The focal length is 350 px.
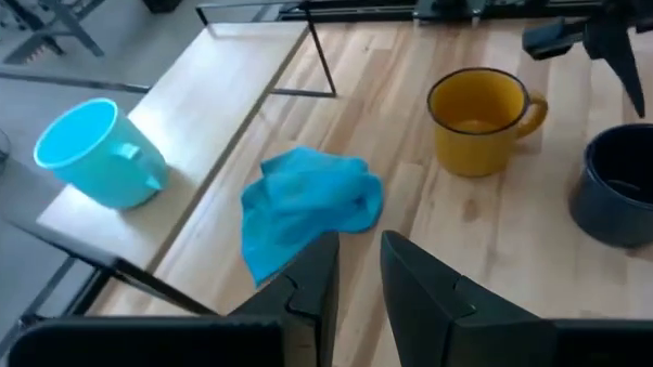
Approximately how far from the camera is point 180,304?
370 millimetres

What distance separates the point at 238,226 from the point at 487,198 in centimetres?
34.8

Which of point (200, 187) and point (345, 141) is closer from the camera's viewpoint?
point (200, 187)

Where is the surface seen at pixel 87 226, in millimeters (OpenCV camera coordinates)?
(-259, 47, 383)

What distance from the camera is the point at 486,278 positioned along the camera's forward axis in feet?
1.27

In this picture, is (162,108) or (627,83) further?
(162,108)

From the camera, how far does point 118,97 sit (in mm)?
2641

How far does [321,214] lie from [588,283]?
0.994 feet

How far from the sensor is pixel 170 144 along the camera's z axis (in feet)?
1.42

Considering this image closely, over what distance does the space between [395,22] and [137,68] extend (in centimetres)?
273.7

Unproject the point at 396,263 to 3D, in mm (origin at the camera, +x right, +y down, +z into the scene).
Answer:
(17, 19, 84)

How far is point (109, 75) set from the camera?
2892 mm

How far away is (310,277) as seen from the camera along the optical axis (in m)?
0.07

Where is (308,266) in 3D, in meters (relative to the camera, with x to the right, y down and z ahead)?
(-0.004, 0.019, 0.079)

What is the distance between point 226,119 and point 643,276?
485 millimetres

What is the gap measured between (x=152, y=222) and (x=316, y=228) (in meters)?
0.20

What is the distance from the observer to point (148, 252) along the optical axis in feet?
1.12

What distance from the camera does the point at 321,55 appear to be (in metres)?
0.57

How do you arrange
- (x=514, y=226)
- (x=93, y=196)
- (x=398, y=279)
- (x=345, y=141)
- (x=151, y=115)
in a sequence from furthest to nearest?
(x=345, y=141) > (x=151, y=115) > (x=514, y=226) > (x=93, y=196) > (x=398, y=279)

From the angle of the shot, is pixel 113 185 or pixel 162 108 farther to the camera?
pixel 162 108

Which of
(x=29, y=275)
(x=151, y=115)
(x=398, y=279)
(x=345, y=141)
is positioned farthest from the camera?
(x=29, y=275)

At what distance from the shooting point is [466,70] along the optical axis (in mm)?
440

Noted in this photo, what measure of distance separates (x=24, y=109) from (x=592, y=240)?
385.9 cm
